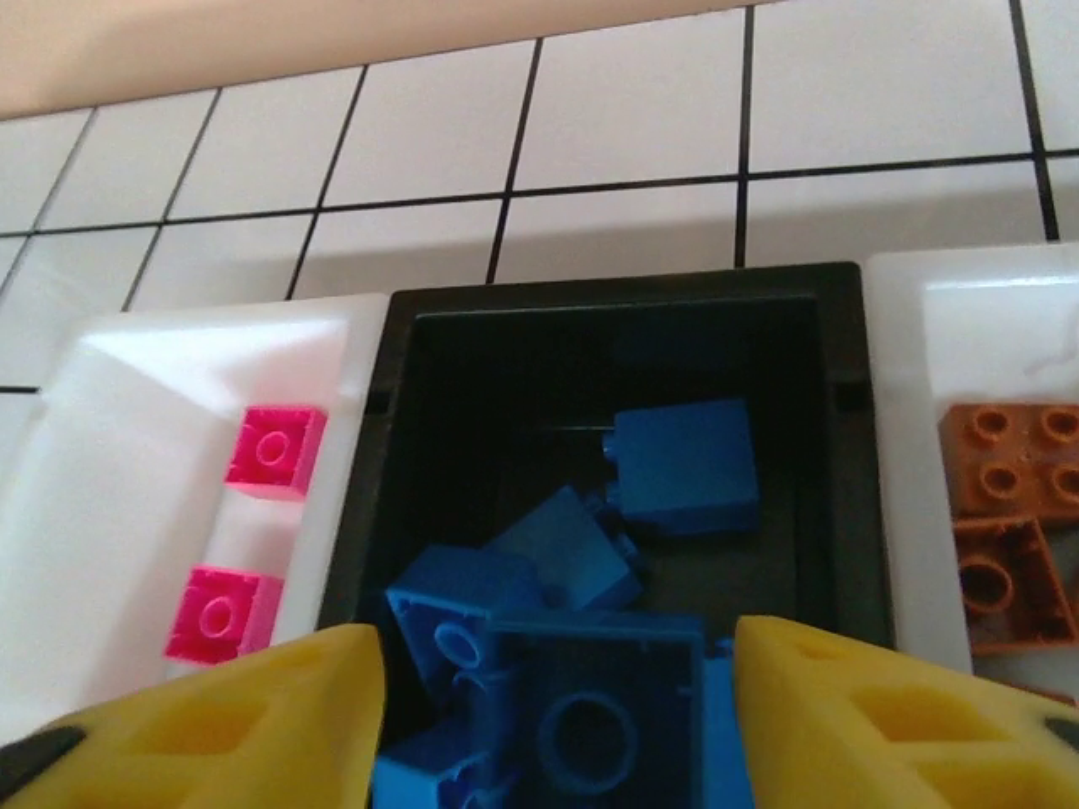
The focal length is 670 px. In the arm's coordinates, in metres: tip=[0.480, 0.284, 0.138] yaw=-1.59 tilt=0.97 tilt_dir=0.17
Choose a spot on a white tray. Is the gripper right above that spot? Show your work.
White tray: at (103, 439)
Spot straight below the gripper: (665, 709)
Error right in the picture ≈ -0.172 m
Error up in the picture ≈ 0.085 m
Picture right, in the arm's axes = (cos(yaw), sin(yaw)) = (cos(-1.59), sin(-1.59)) = (-0.019, -1.000)
Picture up, in the arm's axes = (-sin(yaw), cos(yaw)) = (1.000, -0.019)
Move = error right × picture right + error up × picture up = -0.172 × (-0.019, -1.000) + 0.085 × (1.000, -0.019) = (0.088, 0.170) m
New position = tip + move = (0.480, 0.284) + (0.088, 0.170) = (0.568, 0.454) m
Distance to move = √(0.088² + 0.170²) = 0.191 m
Lined up (within 0.02 m)? 0.191 ≥ 0.02, so no
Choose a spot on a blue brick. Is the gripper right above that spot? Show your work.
Blue brick: at (590, 715)
Spot straight below the gripper: (665, 709)
Error right in the picture ≈ -0.009 m
Error up in the picture ≈ -0.004 m
Picture right, in the arm's axes = (cos(yaw), sin(yaw)) = (cos(-1.59), sin(-1.59)) = (-0.019, -1.000)
Picture up, in the arm's axes = (-sin(yaw), cos(yaw)) = (1.000, -0.019)
Move = error right × picture right + error up × picture up = -0.009 × (-0.019, -1.000) + (-0.004) × (1.000, -0.019) = (-0.004, 0.009) m
New position = tip + move = (0.480, 0.284) + (-0.004, 0.009) = (0.476, 0.293) m
Distance to move = √((-0.004)² + 0.009²) = 0.010 m
Lined up (within 0.02 m)? 0.010 < 0.02, so yes
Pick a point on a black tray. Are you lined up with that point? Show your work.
Black tray: at (624, 289)
Spot straight below the gripper: (665, 709)
Error right in the picture ≈ 0.009 m (measured in the arm's xy plane; from this camera angle, the point appears left of the landing spot)
Error up in the picture ≈ 0.090 m
Picture right, in the arm's axes = (cos(yaw), sin(yaw)) = (cos(-1.59), sin(-1.59)) = (-0.019, -1.000)
Picture up, in the arm's axes = (-sin(yaw), cos(yaw)) = (1.000, -0.019)
Move = error right × picture right + error up × picture up = 0.009 × (-0.019, -1.000) + 0.090 × (1.000, -0.019) = (0.090, -0.011) m
New position = tip + move = (0.480, 0.284) + (0.090, -0.011) = (0.570, 0.273) m
Distance to move = √(0.090² + (-0.011)²) = 0.091 m
Lined up (within 0.02 m)? 0.091 ≥ 0.02, so no
